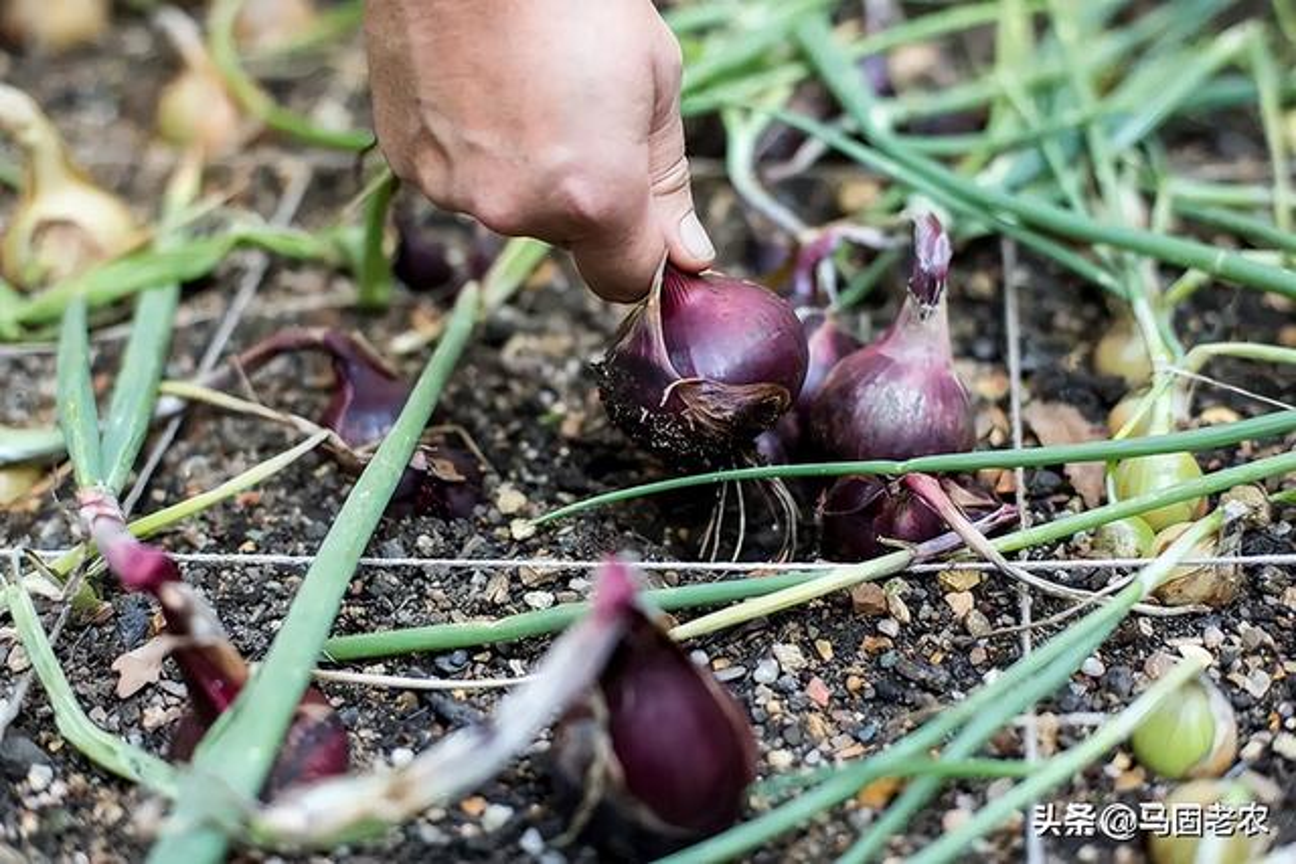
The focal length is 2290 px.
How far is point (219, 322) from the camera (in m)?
0.850
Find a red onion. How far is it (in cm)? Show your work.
Pixel: (655, 749)
Opposite edges: (620, 565), (653, 854)
Span in pixels = √((653 - 620)² + (854 - 565)²) = 291 px
True span ≈ 7.4 cm
Depth = focal length × true span / span in pixels = 2290 × 7.4 / 291 = 58.2 cm
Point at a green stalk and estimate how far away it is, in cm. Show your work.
Pixel: (173, 266)
Opposite edges: (15, 310), (335, 237)
Span in pixels = √((335 - 15)² + (310 - 237)²) = 328 px
True span ≈ 11.8 cm
Depth = focal length × true span / span in pixels = 2290 × 11.8 / 328 = 82.4 cm
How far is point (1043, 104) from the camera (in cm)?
88.9
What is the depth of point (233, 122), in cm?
95.8
